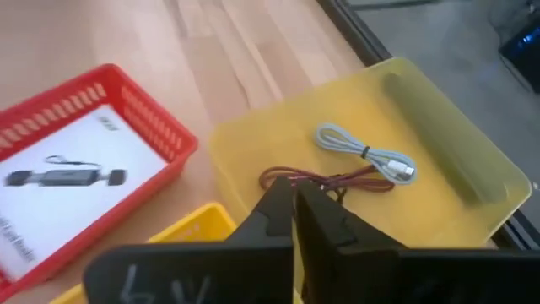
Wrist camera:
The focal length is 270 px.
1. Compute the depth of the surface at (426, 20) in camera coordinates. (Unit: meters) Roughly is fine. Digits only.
2.09
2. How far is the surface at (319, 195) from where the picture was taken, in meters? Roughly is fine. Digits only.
0.09
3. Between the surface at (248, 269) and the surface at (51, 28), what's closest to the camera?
surface at (248, 269)
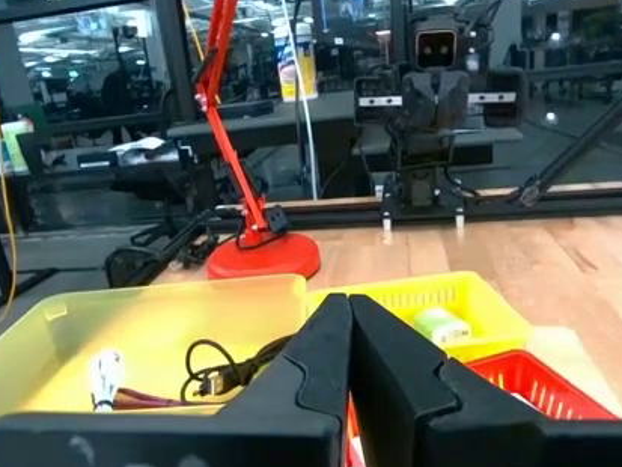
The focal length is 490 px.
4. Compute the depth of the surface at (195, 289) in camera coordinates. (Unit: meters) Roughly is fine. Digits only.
0.46
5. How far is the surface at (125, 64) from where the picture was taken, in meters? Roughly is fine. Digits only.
3.43
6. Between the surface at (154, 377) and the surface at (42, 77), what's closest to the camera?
surface at (154, 377)
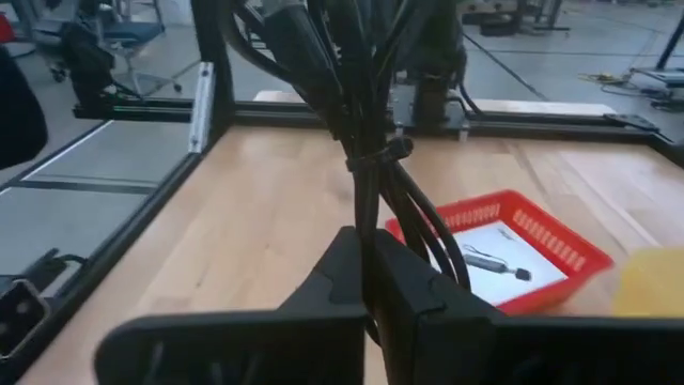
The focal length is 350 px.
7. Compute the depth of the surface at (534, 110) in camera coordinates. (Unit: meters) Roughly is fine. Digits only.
0.68
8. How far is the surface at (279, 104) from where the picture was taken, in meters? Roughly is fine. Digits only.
0.66
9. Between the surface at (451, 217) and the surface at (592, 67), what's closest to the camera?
surface at (451, 217)
